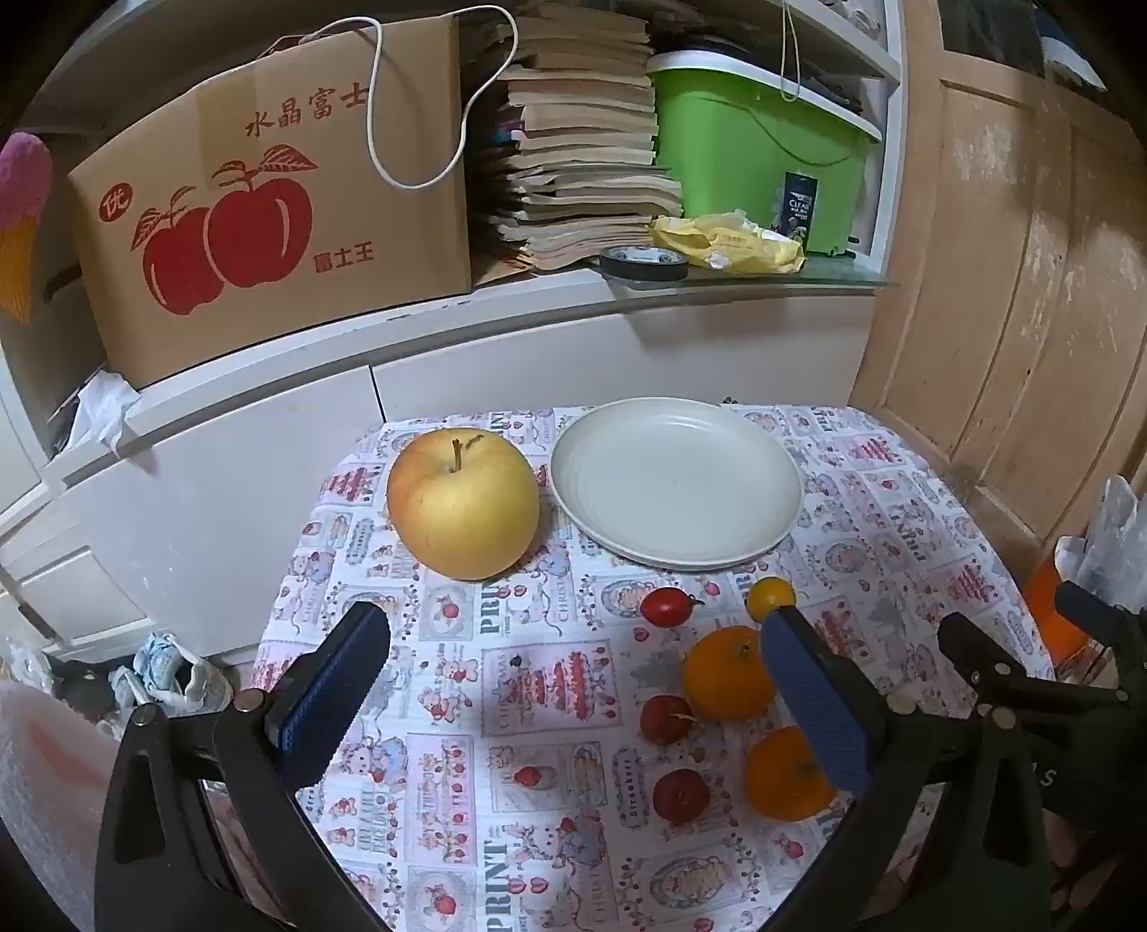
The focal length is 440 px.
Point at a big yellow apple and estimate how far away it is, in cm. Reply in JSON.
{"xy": [459, 490], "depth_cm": 22.6}
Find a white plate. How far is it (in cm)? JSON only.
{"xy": [674, 483], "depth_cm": 33.6}
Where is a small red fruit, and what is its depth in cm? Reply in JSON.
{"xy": [667, 606], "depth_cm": 24.1}
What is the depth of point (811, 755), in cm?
15.0
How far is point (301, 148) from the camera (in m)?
0.235
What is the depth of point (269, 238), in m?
0.276
